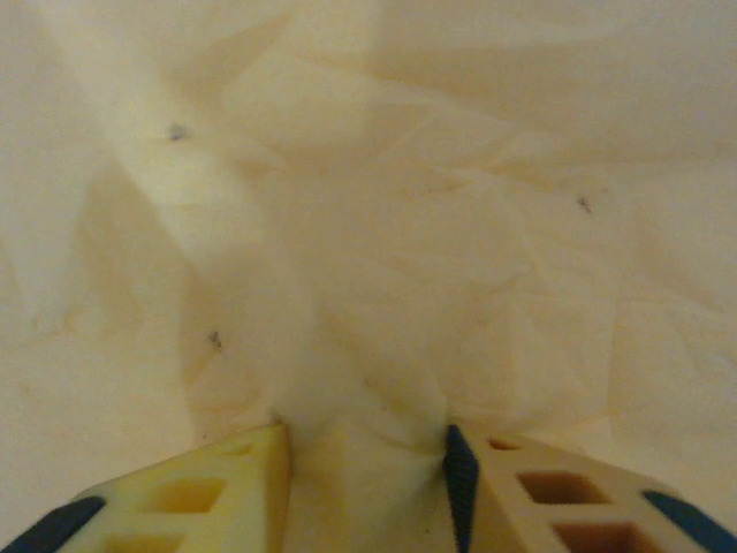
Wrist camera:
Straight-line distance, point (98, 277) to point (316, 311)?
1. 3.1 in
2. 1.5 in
2
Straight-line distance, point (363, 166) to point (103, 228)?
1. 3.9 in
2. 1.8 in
2
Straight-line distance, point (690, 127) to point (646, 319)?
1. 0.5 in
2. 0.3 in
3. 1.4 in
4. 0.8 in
3
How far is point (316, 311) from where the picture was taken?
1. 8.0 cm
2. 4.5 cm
1
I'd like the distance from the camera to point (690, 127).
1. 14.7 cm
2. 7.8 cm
2
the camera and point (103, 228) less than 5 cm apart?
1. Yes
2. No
2
